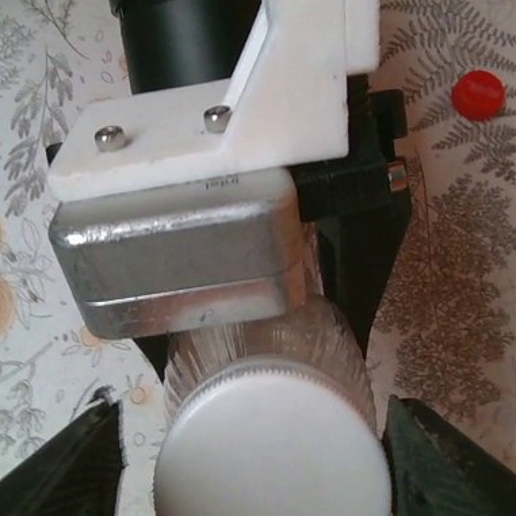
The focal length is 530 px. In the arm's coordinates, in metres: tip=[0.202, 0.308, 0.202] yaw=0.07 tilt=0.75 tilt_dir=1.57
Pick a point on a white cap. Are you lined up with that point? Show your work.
White cap: at (271, 469)
Going straight down, the gripper lands at: (254, 426)
Gap right in the picture ~ 0.002 m
Gap up in the picture ~ -0.006 m
Picture right, in the arm's axes = (cos(yaw), sin(yaw)) = (cos(0.07), sin(0.07)) = (0.998, 0.070)
Picture up, in the arm's axes = (-sin(yaw), cos(yaw)) = (-0.070, 0.998)
Move = gap right * picture right + gap up * picture up = 0.002 * (0.998, 0.070) + (-0.006) * (-0.070, 0.998) = (0.002, -0.006) m
Goal = tip + move = (0.202, 0.308) + (0.002, -0.006) = (0.204, 0.302) m
Length of the move = sqrt(0.002**2 + (-0.006)**2) = 0.006 m
Lined up (within 0.02 m)? 0.006 < 0.02, so yes
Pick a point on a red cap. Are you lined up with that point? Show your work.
Red cap: at (477, 95)
Going straight down, the gripper lands at: (254, 426)
Gap right in the picture ~ 0.153 m
Gap up in the picture ~ 0.183 m
Picture right, in the arm's axes = (cos(yaw), sin(yaw)) = (cos(0.07), sin(0.07)) = (0.998, 0.070)
Picture up, in the arm's axes = (-sin(yaw), cos(yaw)) = (-0.070, 0.998)
Move = gap right * picture right + gap up * picture up = 0.153 * (0.998, 0.070) + 0.183 * (-0.070, 0.998) = (0.140, 0.193) m
Goal = tip + move = (0.202, 0.308) + (0.140, 0.193) = (0.342, 0.501) m
Length of the move = sqrt(0.140**2 + 0.193**2) = 0.238 m
Lined up (within 0.02 m)? 0.238 >= 0.02, so no
